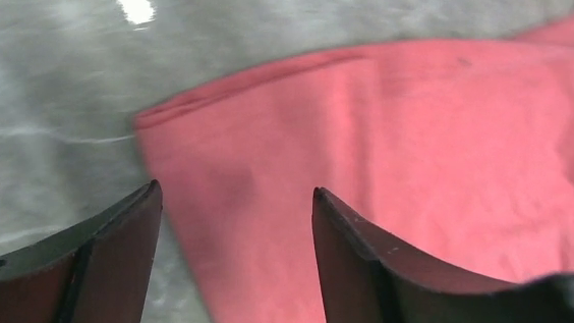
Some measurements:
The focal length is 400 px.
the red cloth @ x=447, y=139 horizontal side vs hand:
right
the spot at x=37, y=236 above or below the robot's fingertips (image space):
below
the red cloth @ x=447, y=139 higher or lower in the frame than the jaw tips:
higher
